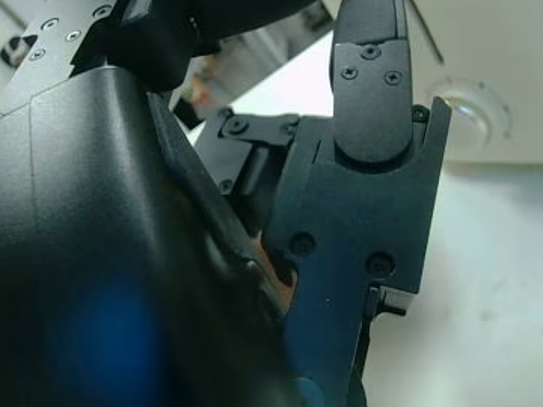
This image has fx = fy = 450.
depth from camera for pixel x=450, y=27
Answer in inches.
6.5 in
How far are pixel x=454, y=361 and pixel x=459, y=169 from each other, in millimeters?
110 mm
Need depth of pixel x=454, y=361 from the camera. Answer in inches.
6.9 in
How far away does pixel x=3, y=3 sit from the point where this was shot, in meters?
3.463 m
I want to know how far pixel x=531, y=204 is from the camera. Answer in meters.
0.200 m
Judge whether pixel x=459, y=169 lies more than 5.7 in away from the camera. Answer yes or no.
yes
